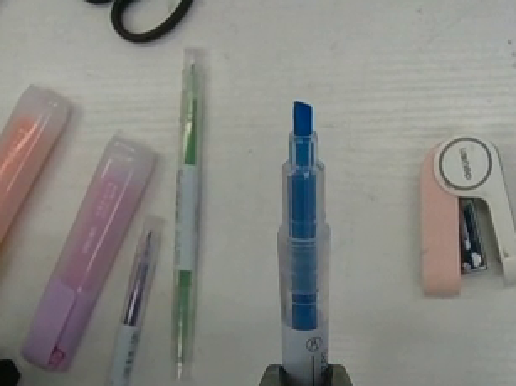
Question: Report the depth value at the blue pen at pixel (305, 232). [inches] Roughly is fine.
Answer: Its depth is about 5 inches.

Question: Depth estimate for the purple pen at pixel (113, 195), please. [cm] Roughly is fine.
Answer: Close to 31 centimeters.

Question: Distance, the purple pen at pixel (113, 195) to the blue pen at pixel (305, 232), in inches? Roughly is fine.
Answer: approx 8 inches

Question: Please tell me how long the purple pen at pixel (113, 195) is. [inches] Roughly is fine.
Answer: 5 inches.

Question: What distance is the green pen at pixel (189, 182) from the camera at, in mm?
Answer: About 303 millimeters.

